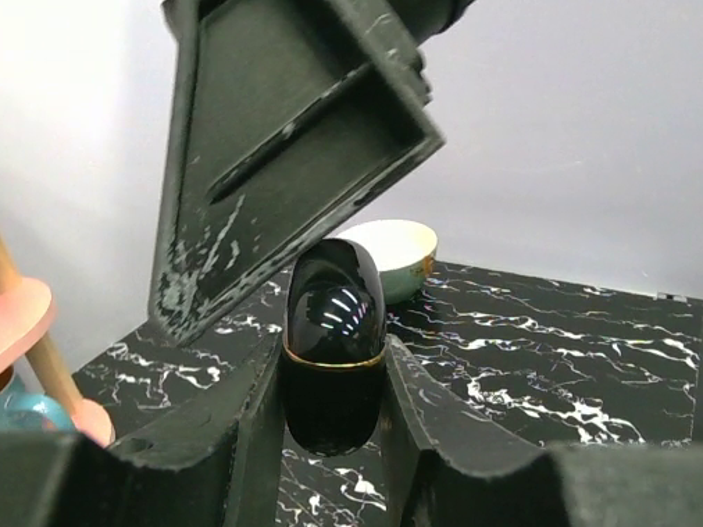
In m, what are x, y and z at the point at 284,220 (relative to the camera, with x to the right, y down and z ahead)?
(-0.016, -0.010, 0.130)

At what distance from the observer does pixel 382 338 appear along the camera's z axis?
125 millimetres

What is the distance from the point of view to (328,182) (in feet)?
0.429

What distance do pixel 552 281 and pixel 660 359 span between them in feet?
0.634

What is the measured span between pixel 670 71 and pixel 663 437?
1.392 ft

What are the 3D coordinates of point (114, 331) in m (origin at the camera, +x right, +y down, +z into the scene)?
(-0.342, 0.098, 0.768)

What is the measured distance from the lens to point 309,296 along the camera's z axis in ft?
0.398

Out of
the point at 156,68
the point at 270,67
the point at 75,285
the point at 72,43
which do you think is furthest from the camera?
the point at 156,68

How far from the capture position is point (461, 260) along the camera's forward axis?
2.811 feet

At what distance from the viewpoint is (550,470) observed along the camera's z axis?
0.034m

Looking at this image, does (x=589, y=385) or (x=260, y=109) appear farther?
(x=589, y=385)

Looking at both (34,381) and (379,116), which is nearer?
(379,116)

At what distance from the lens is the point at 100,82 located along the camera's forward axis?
2.251ft

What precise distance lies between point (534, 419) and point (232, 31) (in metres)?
0.527

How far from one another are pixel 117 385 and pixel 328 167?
2.134 ft

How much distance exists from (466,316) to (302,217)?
62.4 centimetres

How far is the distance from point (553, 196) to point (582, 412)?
1.138ft

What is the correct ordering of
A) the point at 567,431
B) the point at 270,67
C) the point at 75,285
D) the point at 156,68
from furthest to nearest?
the point at 156,68, the point at 75,285, the point at 567,431, the point at 270,67

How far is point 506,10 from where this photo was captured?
2.326ft

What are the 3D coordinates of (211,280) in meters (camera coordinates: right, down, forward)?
(-0.033, 0.004, 0.129)

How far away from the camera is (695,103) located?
25.79 inches

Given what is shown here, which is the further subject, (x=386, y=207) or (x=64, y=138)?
(x=386, y=207)

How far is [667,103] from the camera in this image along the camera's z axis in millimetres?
669
